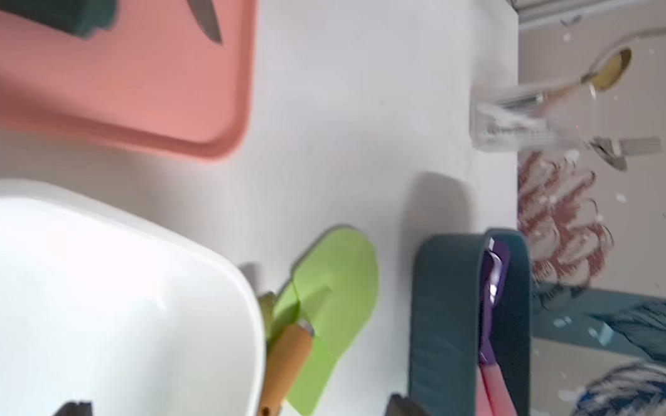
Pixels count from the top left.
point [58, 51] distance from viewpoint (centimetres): 17.2
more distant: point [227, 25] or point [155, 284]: point [227, 25]
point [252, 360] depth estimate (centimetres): 19.5
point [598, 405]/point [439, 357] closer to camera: point [439, 357]
